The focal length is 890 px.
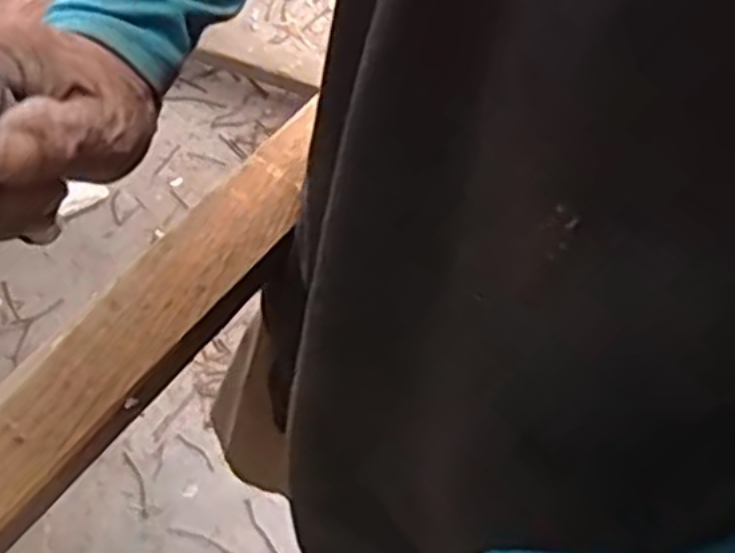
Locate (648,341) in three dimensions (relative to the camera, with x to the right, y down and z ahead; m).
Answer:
(0.060, 0.012, 0.213)

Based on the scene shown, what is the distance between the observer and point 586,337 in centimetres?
23.2

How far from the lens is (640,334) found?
0.214 meters

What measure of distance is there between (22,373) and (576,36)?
0.396 meters

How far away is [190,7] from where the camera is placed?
35.0 centimetres

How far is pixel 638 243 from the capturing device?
20.1 centimetres

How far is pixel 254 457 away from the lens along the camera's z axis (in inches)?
32.95

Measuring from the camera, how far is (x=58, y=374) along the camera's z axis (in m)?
0.489

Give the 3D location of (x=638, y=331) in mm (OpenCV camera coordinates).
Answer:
(58, 11, 214)

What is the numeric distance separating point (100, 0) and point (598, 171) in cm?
23.7

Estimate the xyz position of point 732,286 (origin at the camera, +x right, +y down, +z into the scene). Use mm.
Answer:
(68, 0, 187)

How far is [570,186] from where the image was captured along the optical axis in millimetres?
207

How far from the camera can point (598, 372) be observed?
23.6cm

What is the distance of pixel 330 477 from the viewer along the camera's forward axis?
17.36 inches
